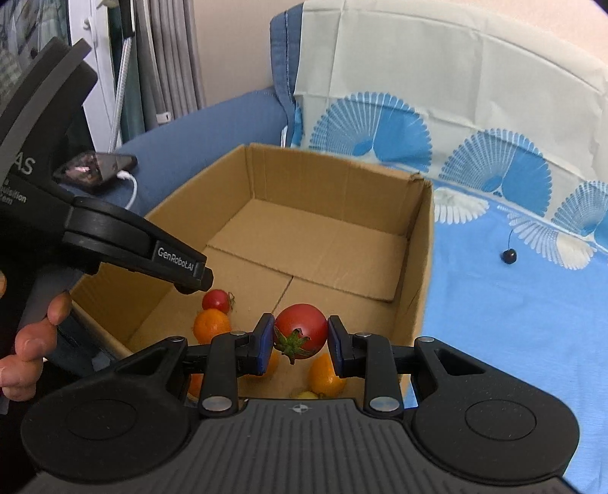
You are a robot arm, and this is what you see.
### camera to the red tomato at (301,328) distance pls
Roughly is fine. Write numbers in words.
one hundred twenty-nine millimetres

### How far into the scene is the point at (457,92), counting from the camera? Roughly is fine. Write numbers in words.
four hundred thirty-six millimetres

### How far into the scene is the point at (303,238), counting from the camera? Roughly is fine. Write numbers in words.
four hundred two millimetres

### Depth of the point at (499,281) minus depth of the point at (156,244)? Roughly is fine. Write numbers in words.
two hundred forty-eight millimetres

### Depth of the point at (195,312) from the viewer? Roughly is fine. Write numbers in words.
three hundred ten millimetres

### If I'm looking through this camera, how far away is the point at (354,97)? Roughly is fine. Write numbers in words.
five hundred twenty-seven millimetres

